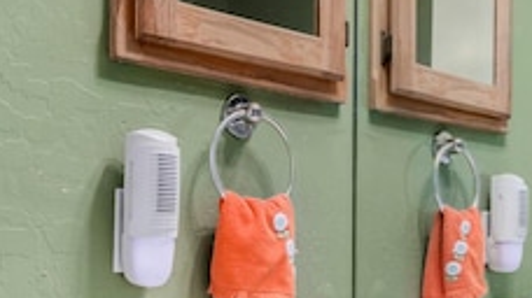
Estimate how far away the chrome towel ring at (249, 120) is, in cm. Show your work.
Edge pixels: (223, 104), (223, 197)
Actual size: about 14.0 cm
Size in the image = 197 - 104 = 93 px
Focal length: about 700 px
Distance = focal length * actual size / size in the image = 700 * 14.0 / 93 = 105.4 cm
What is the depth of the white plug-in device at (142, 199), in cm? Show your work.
Edge pixels: (150, 128), (143, 288)
Actual size: about 21.0 cm
Size in the image = sqrt((150 - 143)^2 + (288 - 128)^2) = 160 px
Distance = focal length * actual size / size in the image = 700 * 21.0 / 160 = 91.9 cm
